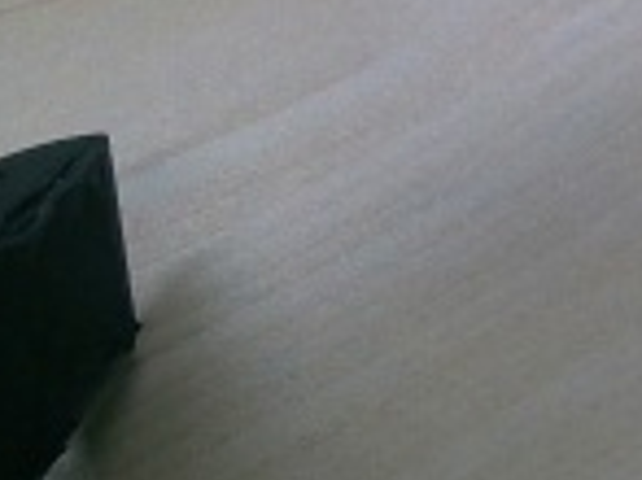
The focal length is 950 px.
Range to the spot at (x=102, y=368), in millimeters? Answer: Depth: 93 mm.
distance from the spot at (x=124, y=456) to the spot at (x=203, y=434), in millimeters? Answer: Around 8 mm.
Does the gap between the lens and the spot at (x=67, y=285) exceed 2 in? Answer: Yes
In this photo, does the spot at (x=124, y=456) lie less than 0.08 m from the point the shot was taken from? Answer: No
